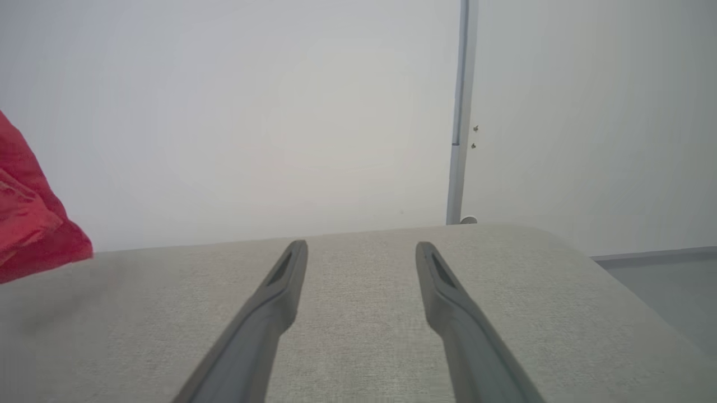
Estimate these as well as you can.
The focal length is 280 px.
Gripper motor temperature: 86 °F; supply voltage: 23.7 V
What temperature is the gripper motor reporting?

The gripper motor is reporting 86 °F.

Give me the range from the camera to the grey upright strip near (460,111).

60.1 cm

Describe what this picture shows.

Two dark gripper fingers point over a pale, rounded-corner surface, with a crumpled red item at the left and white panels behind.

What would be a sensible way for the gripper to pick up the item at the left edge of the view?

Pinch a fold of the fabric-like material gently

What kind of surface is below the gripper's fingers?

A plain, pale beige-grey surface with a rounded corner

